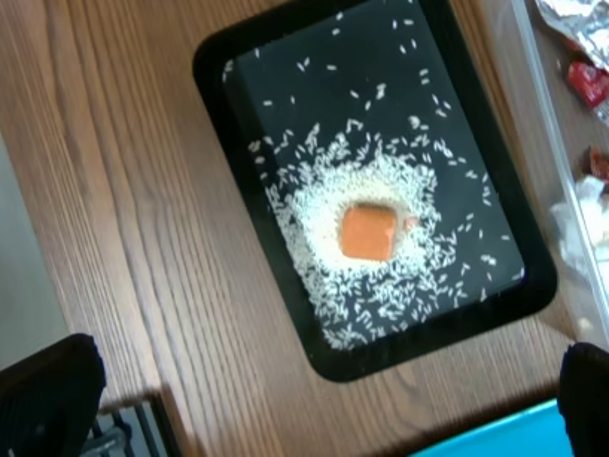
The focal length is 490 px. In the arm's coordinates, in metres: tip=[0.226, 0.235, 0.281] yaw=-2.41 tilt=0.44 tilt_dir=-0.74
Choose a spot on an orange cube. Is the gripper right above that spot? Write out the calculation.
Orange cube: at (368, 228)
Where the gripper would land: (346, 230)
Error right in the picture ≈ 0.016 m
Error up in the picture ≈ 0.002 m
Picture right, in the arm's axes = (cos(yaw), sin(yaw)) = (cos(-2.41), sin(-2.41)) = (-0.744, -0.668)
Picture up, in the arm's axes = (-sin(yaw), cos(yaw)) = (0.668, -0.744)
Move = error right · picture right + error up · picture up = 0.016 · (-0.744, -0.668) + 0.002 · (0.668, -0.744) = (-0.011, -0.012) m
Goal = tip + move = (0.226, 0.235) + (-0.011, -0.012) = (0.215, 0.223) m
Distance to move = √((-0.011)² + (-0.012)²) = 0.016 m
Lined up (within 0.02 m)? 0.016 < 0.02, so yes
